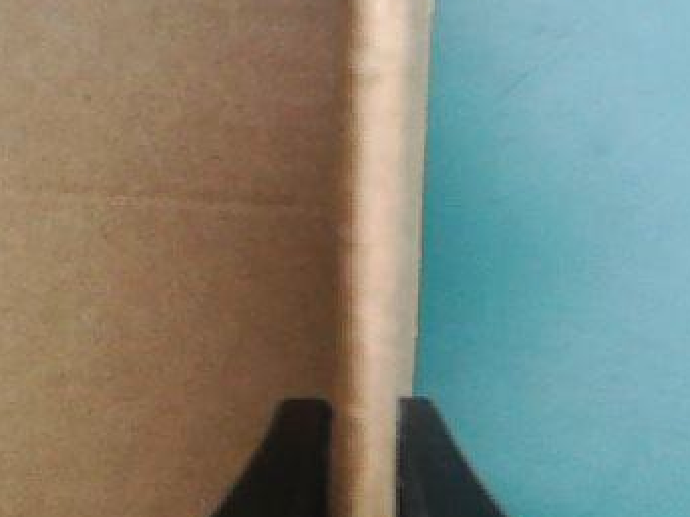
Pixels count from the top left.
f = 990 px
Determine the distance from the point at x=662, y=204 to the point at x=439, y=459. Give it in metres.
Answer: 0.119 metres.
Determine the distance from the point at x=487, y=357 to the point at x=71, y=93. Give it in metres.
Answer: 0.101 metres.
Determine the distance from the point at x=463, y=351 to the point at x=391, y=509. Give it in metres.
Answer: 0.120 metres.
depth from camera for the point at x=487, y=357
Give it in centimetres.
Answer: 21.3 centimetres.
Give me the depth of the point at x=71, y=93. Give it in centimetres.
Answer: 18.3 centimetres.
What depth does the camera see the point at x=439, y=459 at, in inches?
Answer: 4.0 inches.
